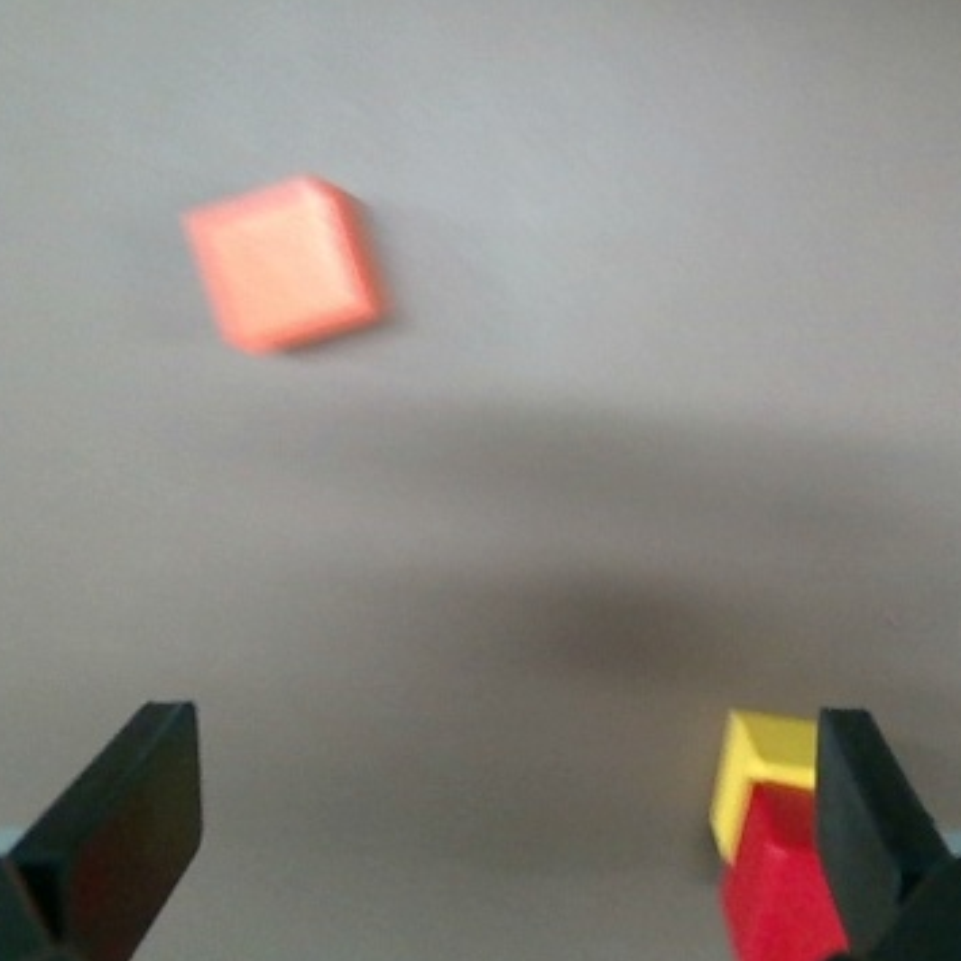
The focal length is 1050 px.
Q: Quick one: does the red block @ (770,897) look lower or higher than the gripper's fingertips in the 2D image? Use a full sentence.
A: The red block @ (770,897) is lower in the 2D image.
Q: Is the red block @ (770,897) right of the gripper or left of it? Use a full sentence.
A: The red block @ (770,897) is positioned to the gripper's right.
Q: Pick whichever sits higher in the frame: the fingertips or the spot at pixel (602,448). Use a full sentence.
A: In the frame, the spot at pixel (602,448) appears higher than the fingertips.
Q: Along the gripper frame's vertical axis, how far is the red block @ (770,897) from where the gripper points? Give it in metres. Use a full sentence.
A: The up/down move of the end effector in its own frame that lines it up with the red block @ (770,897) is 0.139 m down.
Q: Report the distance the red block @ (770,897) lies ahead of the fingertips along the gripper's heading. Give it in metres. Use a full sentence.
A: Along the gripper's pointing direction, the red block @ (770,897) lies ahead of the fingertips by 0.168 m.
